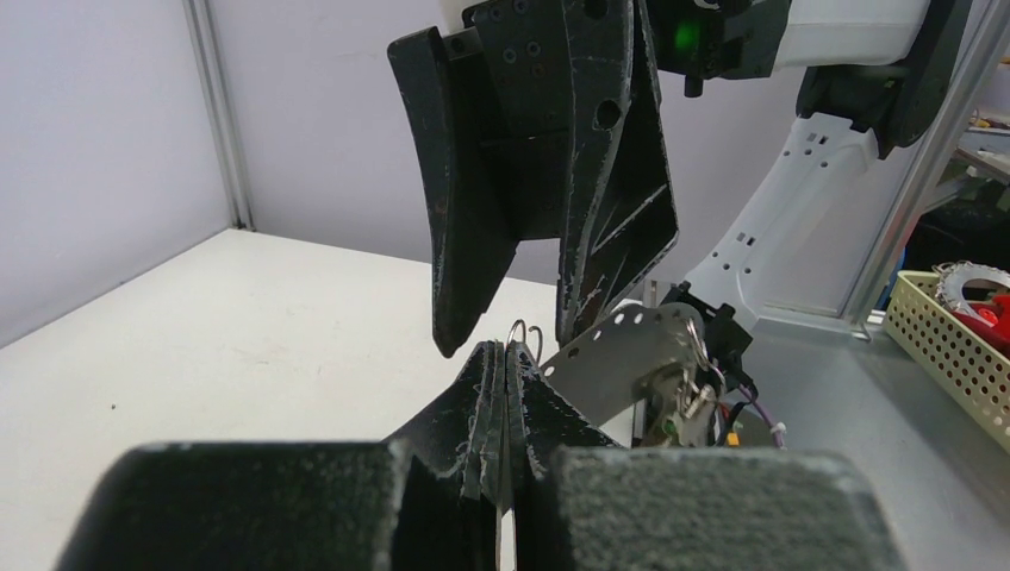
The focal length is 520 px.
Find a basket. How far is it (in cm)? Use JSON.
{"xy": [937, 347], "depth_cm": 61.6}
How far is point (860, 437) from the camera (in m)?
0.536
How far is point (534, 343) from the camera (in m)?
0.634
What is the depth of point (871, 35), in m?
0.361
